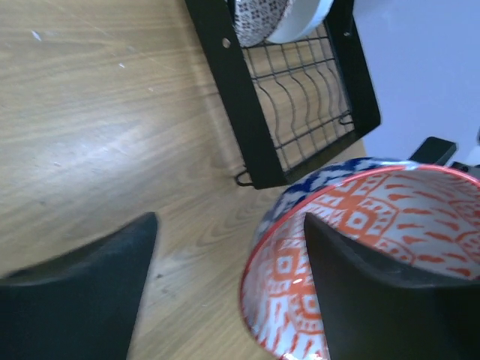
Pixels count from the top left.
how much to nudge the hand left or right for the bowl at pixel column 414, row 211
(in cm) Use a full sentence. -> The left/right displacement of the bowl at pixel column 414, row 211 relative to the tool tip is 10.1 centimetres to the right.
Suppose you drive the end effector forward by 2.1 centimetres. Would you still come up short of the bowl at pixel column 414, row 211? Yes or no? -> No.
